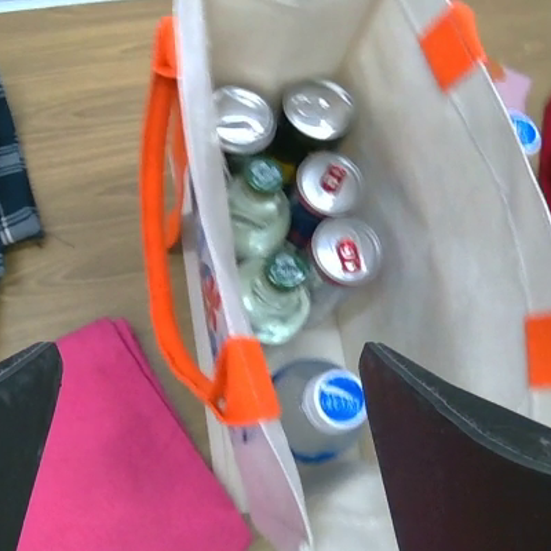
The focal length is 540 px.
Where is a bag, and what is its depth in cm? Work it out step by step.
Position in the image: (470, 298)
Endpoints: (152, 313), (529, 168)
Size in pixels = √((529 − 152)² + (313 − 168)²) = 404 px
Physical size ≈ 24.6 cm
Distance = focal length × physical size / size in pixels = 540 × 24.6 / 404 = 32.9 cm
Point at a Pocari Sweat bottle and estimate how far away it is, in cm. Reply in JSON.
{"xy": [320, 394], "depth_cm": 27.7}
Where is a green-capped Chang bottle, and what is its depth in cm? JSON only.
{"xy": [272, 281], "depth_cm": 33.7}
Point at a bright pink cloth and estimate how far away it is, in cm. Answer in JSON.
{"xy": [134, 529], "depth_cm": 41.4}
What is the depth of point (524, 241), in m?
0.289
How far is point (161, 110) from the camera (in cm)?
32.0
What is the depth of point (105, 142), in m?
0.539
